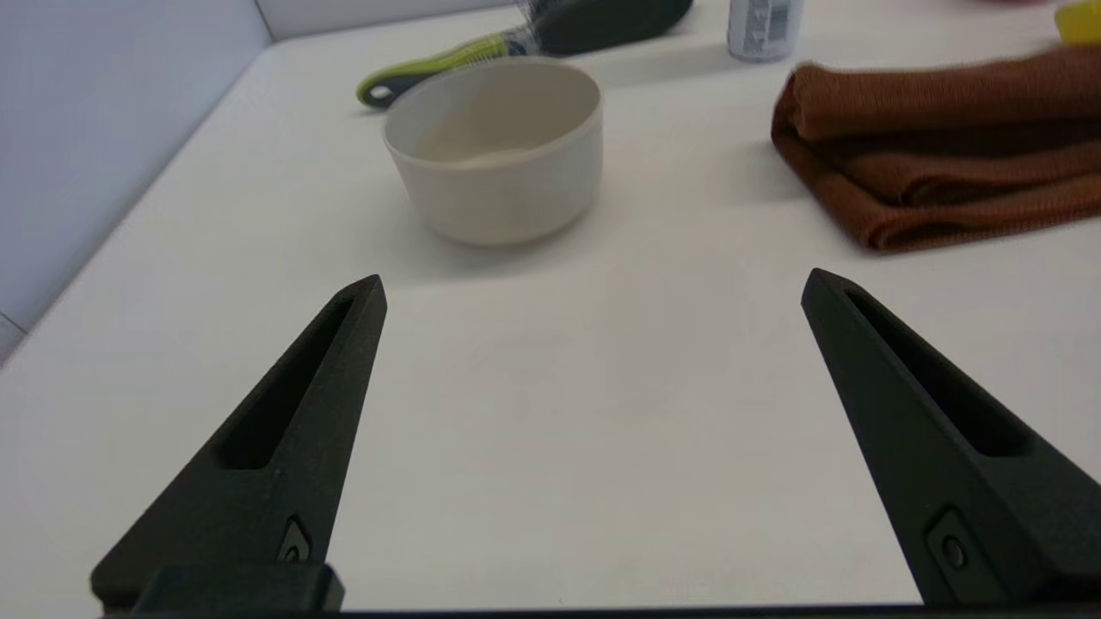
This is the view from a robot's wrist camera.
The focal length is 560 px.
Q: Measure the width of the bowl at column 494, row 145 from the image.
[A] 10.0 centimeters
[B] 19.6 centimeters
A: A
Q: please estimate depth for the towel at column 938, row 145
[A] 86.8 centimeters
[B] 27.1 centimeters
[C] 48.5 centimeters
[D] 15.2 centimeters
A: B
